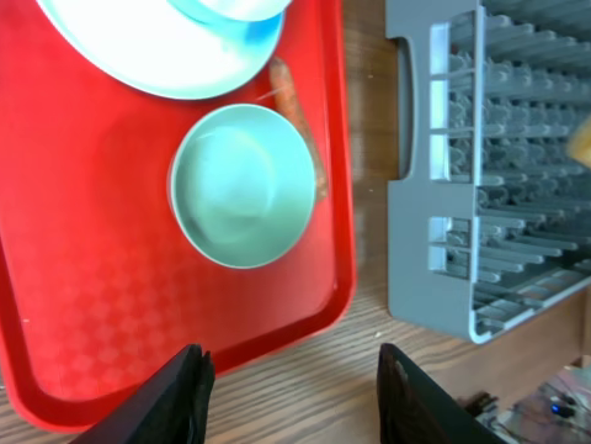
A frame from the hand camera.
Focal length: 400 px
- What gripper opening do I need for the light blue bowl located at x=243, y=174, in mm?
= 114
